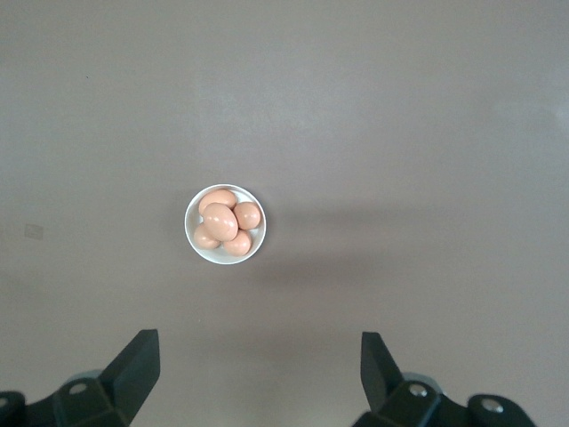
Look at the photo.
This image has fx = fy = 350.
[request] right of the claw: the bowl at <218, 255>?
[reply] No.
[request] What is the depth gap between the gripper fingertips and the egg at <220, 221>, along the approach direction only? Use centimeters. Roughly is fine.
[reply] 33
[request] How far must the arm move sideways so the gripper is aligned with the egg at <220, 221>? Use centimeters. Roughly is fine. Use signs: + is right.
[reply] -8
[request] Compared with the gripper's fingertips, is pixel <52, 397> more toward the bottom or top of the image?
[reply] Bottom.
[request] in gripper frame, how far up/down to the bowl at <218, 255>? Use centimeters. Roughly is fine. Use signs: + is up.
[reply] -4
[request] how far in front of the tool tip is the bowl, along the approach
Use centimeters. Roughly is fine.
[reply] 35
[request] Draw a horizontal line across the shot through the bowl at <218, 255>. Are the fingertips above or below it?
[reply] Below.
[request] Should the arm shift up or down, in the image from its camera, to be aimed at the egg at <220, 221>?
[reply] up
